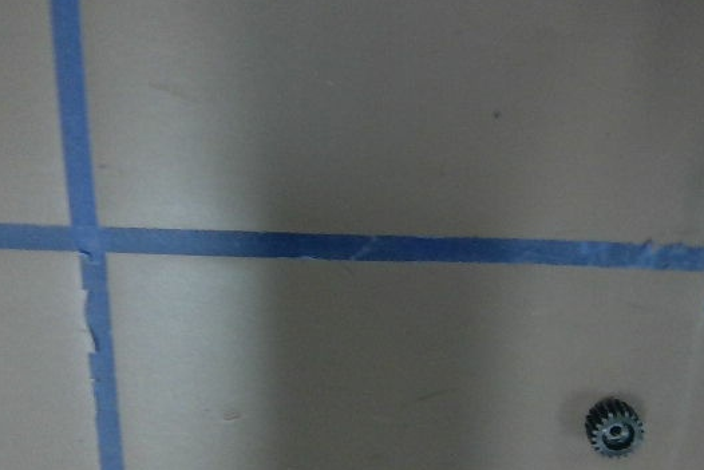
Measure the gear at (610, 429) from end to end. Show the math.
True size ≈ 2.2 cm
Endpoints: (593, 447), (632, 409)
Apparent size = √((632 - 593)² + (447 - 409)²) = 54 px
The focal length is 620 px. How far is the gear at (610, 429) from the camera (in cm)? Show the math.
Distance = focal length × true size / apparent size = 620 × 2.2 / 54 = 25.3 cm
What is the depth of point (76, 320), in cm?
23.4
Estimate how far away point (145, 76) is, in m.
0.209
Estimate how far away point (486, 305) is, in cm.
23.6
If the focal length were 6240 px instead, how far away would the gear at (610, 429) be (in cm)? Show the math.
Distance = focal length × true size / apparent size = 6240 × 2.2 / 54 = 254.2 cm
